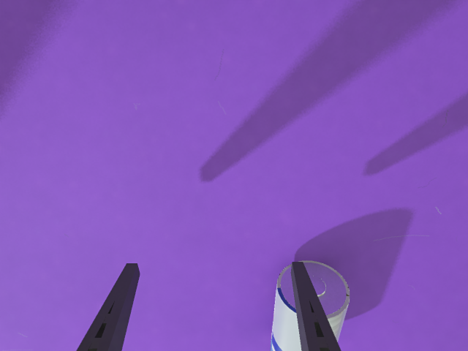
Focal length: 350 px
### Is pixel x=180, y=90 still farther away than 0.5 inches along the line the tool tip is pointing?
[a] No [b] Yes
b

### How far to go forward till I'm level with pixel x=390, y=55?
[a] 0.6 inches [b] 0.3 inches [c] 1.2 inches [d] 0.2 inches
c

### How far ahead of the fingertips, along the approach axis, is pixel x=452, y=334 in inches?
1.1 inches

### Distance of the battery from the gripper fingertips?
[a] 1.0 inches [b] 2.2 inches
b

